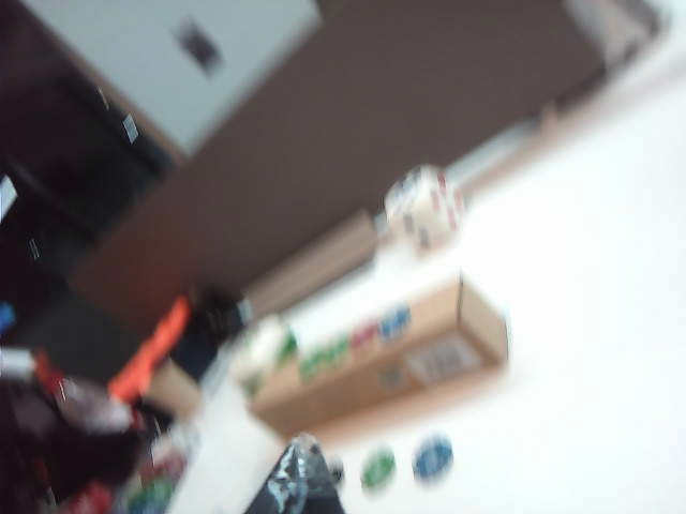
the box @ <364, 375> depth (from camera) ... 18.0 inches
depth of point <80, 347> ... 123.4 inches
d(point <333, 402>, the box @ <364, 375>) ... 2.4 inches
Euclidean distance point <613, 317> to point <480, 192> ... 14.1 inches
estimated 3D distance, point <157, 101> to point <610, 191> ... 90.3 inches
